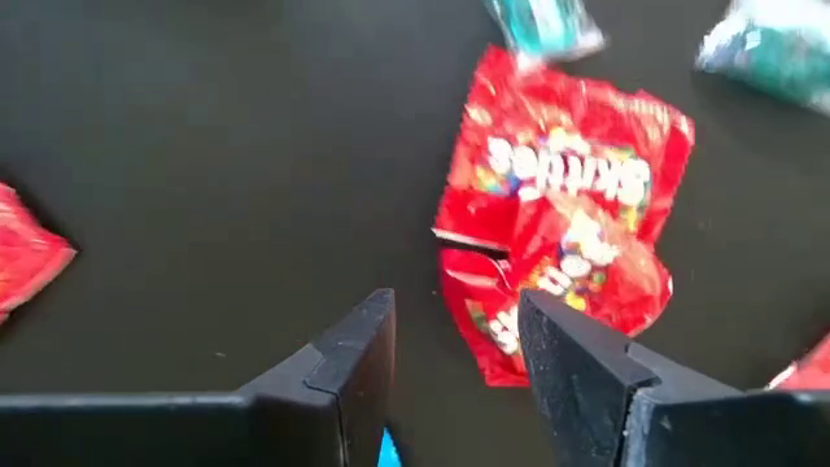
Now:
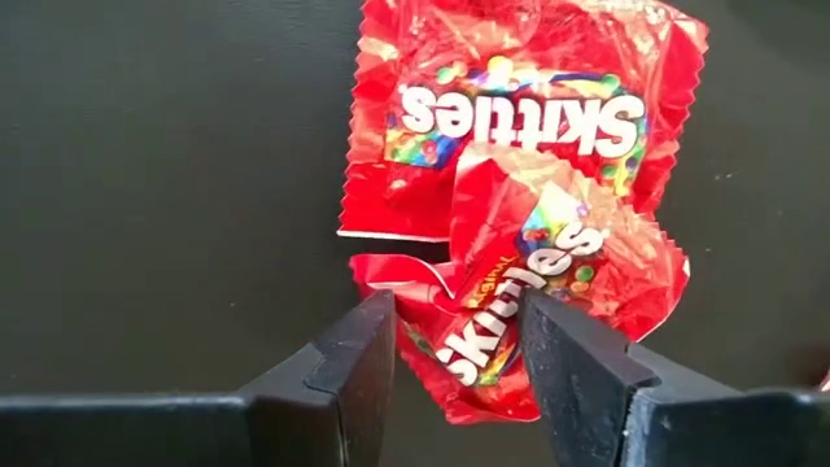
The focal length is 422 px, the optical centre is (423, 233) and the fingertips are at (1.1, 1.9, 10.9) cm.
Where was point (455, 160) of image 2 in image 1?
[521, 191]
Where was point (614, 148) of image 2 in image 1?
[629, 197]
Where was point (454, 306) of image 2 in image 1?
[508, 290]
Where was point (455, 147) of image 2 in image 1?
[522, 184]
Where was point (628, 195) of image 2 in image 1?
[635, 230]
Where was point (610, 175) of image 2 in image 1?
[624, 215]
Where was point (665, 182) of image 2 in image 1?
[663, 224]
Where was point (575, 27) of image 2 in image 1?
[609, 117]
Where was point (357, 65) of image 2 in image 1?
[460, 123]
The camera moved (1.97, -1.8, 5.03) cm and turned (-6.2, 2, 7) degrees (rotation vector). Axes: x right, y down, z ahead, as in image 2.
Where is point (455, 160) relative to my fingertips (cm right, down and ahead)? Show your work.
Same point in image 1: (521, 191)
Lens distortion: small
Without the rotation = (521, 191) rotated by (6.2, -2, -7) degrees = (499, 134)
Disparity in x = 499 - 455 = 44 px
Pixels from centre = 499 - 423 = 76 px
Depth = (focal length * move right - pixels from centre * move ahead) / disparity = (422 * 1.97 - 76 * 5.03) / 44 = (831.34 - 382.28) / 44 = 449.06 / 44 = 10.2 cm
Right of the camera = (x - centre x) * depth / focal length = (455 - 423) * 10.2 / 422 = 0.8 cm
Down from the camera = (y - centre y) * depth / focal length = (160 - 233) * 10.2 / 422 = -1.8 cm
Offset = (right, down, depth) - fingertips = (0.8, -1.8, 10.2) - (1.1, 1.9, 10.9) = (-0.3, -3.7, -0.7) cm
Between the fingers? no
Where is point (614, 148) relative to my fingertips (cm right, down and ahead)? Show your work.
Same point in image 1: (629, 197)
Lens distortion: small
Without the rotation = (629, 197) rotated by (6.2, -2, -7) degrees = (606, 127)
Disparity in y = 127 - 148 = -21 px
Pixels from centre = 127 - 233 = -106 px
Depth = (focal length * move down - pixels from centre * move ahead) / disparity = (422 * (-1.8) - (-106) * 5.03) / (-21) = (-759.6 - (-533.18)) / (-21) = -226.42 / (-21) = 10.8 cm
Right of the camera = (x - centre x) * depth / focal length = (614 - 423) * 10.8 / 422 = 4.9 cm
Down from the camera = (y - centre y) * depth / focal length = (148 - 233) * 10.8 / 422 = -2.2 cm
Offset = (right, down, depth) - fingertips = (4.9, -2.2, 10.8) - (1.1, 1.9, 10.9) = (3.8, -4.1, -0.1) cm
Between the fingers? no
